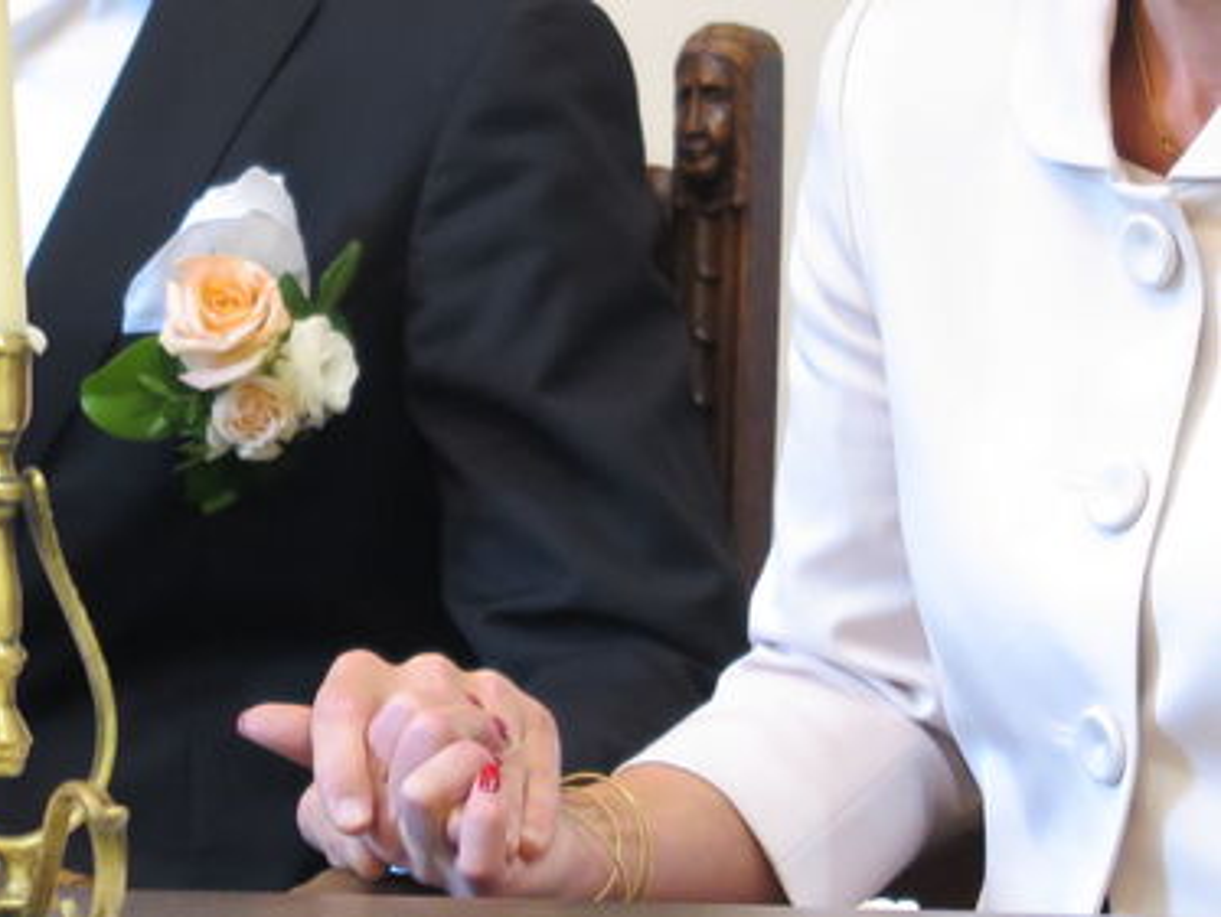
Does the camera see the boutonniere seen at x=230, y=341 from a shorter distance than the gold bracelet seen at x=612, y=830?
no
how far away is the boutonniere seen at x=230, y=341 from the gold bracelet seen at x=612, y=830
approximately 0.45m
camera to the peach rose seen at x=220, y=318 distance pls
approximately 2.10m
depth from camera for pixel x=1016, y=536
approximately 1.67m
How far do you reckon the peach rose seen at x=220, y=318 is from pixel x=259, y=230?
approximately 0.06m
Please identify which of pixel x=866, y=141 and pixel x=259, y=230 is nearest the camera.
pixel x=866, y=141
